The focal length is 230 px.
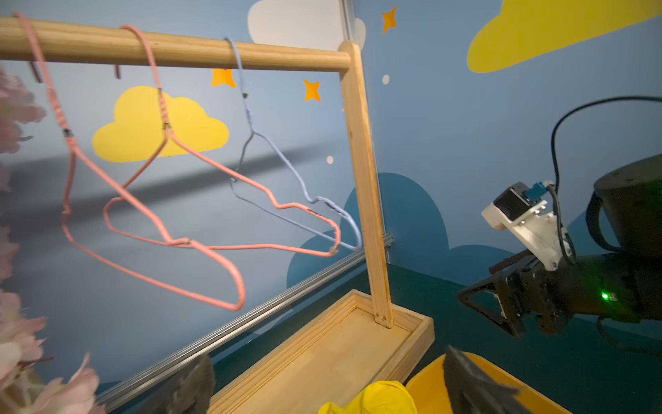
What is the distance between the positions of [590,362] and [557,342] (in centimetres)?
4.8

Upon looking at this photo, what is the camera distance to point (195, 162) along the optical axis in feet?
1.70

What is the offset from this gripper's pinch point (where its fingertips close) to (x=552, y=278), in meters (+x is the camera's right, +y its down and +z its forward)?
(0.237, 0.002, 0.147)

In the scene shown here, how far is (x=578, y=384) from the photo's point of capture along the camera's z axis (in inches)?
14.68

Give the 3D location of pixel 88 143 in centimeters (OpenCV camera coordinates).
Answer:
(-42.6, -13.9, 41.5)

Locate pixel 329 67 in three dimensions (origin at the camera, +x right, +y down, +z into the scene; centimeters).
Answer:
(0.5, -24.5, 38.4)

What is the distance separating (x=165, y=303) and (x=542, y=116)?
0.87 metres

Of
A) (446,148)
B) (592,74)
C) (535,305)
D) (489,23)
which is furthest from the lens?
(446,148)

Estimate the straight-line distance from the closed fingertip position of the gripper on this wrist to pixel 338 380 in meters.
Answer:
0.43

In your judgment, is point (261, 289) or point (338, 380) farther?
point (261, 289)

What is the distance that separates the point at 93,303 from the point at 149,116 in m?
0.36

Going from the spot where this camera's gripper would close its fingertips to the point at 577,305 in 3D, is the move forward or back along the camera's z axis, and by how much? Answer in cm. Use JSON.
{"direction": "forward", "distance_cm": 13.3}

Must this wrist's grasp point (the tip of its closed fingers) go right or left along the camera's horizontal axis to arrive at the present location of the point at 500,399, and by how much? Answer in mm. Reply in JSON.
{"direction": "right", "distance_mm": 51}

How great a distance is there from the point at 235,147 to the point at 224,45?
0.986 ft

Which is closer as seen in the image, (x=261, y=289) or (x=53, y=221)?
(x=53, y=221)

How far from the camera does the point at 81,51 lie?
0.21 metres

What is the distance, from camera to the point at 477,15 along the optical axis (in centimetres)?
47.5

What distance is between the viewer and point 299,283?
0.69 m

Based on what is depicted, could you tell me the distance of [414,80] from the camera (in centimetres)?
61.4

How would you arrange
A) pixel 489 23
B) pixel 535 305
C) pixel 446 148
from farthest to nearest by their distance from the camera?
pixel 446 148 → pixel 489 23 → pixel 535 305

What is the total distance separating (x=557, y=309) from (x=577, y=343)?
0.32m

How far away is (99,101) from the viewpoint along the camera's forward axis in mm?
416

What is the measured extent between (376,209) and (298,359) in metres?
0.35

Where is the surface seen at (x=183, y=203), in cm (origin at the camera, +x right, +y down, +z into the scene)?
(-31.8, -4.5, 51.6)

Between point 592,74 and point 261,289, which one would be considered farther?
point 261,289

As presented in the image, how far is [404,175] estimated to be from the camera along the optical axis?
29.37 inches

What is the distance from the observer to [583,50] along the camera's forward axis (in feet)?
1.29
